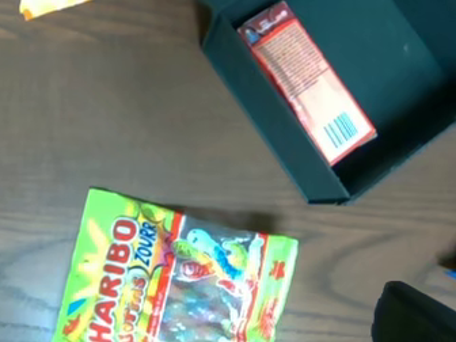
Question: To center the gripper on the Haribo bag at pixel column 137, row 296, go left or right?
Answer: left

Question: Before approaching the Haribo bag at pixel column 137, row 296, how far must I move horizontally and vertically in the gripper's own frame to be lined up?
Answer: 2.6 centimetres to the left, 19.9 centimetres down

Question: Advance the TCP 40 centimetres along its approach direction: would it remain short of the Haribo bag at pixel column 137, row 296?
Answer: no

